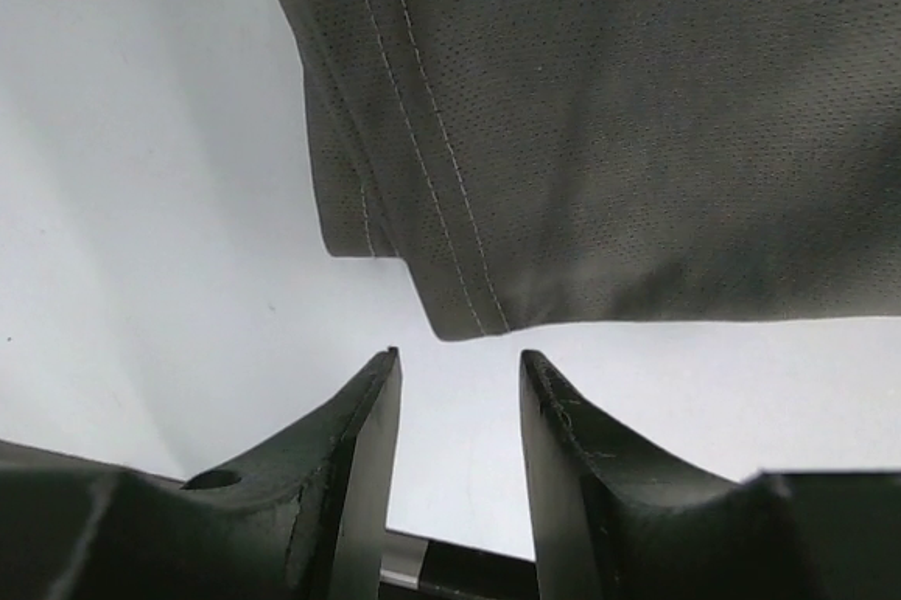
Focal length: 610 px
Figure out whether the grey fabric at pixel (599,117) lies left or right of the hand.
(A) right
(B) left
(A) right
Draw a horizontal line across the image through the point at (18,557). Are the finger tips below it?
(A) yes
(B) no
(B) no
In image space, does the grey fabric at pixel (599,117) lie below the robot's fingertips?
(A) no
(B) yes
(A) no
